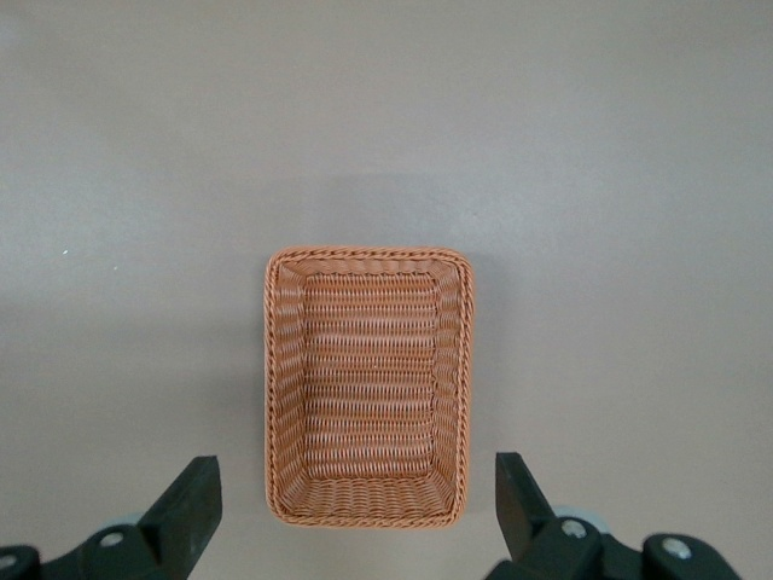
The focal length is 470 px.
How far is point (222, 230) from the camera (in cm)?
60.3
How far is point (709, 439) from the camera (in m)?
0.61
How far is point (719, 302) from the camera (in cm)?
59.3
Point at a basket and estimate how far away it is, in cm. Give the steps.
Position in the image: (368, 325)
Endpoints: (365, 525), (369, 248)
Size in the image = sqrt((369 - 365)^2 + (525 - 248)^2) = 277 px
Real size ≈ 33.7 cm
Depth = focal length * real size / size in the image = 470 * 33.7 / 277 = 57.2 cm
